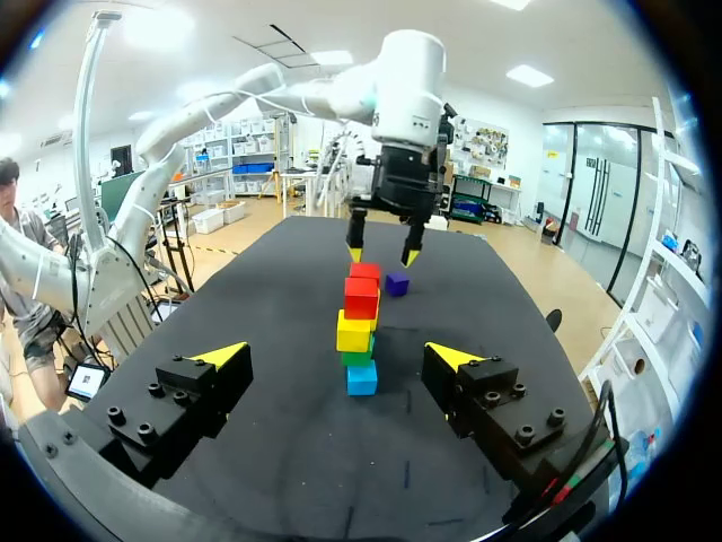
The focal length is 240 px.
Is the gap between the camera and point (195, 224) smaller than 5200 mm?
yes
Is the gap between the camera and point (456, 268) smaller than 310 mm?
no
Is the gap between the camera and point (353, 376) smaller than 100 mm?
no
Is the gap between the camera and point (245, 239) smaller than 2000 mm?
no
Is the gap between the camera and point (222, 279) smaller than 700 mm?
yes
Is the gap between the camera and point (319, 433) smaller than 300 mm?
yes
